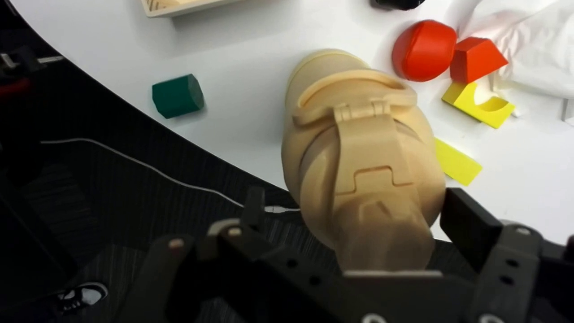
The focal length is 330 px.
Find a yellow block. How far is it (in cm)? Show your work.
Location: (493, 111)
Opposite edges: (450, 86), (506, 117)
Size in the image = sqrt((506 - 450)**2 + (117 - 86)**2) = 64 px
Actual size ~ 6.7 cm
Depth = focal length * actual size / size in the image = 330 * 6.7 / 64 = 34.5 cm
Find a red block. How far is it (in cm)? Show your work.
Location: (423, 50)
Opposite edges: (395, 41), (451, 60)
Size in the image = sqrt((451 - 395)**2 + (60 - 41)**2) = 59 px
Actual size ~ 5.9 cm
Depth = focal length * actual size / size in the image = 330 * 5.9 / 59 = 33.0 cm
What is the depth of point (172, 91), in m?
0.340
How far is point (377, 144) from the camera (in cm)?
13.5
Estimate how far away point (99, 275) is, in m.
1.537
